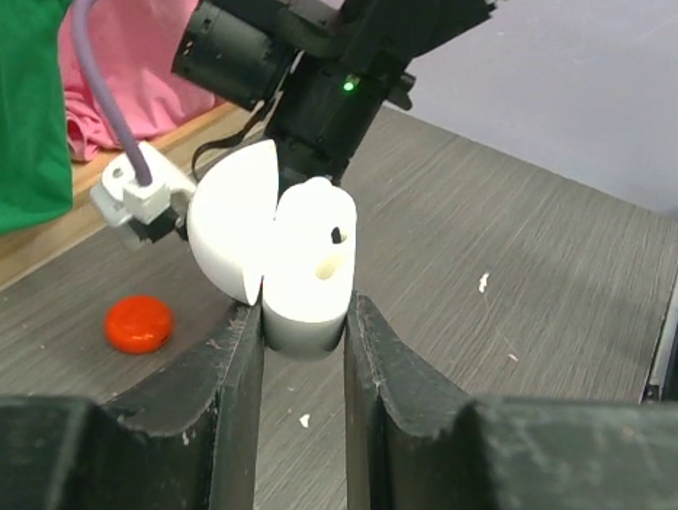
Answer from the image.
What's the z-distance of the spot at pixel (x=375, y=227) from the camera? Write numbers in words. Fifty-eight centimetres
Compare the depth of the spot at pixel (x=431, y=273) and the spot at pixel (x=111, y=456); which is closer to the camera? The spot at pixel (x=111, y=456)
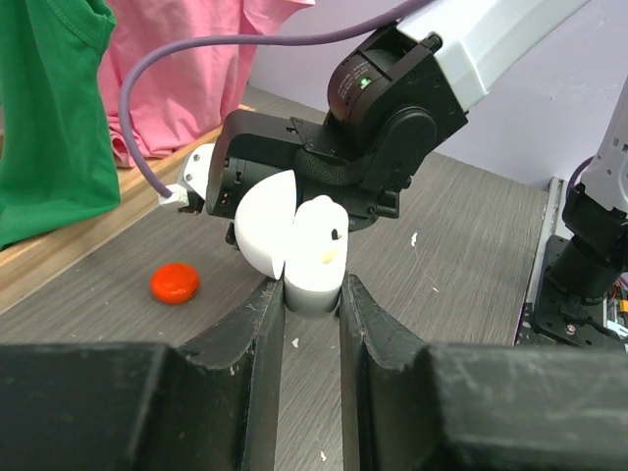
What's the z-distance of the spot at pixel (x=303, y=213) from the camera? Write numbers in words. Fourteen centimetres
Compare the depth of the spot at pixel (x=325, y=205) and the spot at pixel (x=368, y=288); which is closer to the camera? The spot at pixel (x=325, y=205)
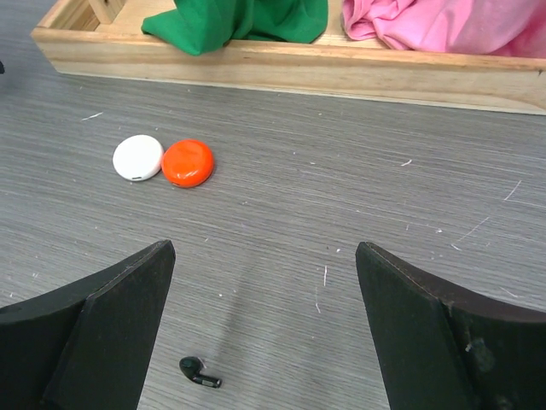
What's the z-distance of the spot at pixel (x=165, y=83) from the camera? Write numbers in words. Thirty-nine centimetres
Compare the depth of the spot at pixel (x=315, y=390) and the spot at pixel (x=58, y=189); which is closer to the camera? The spot at pixel (x=315, y=390)
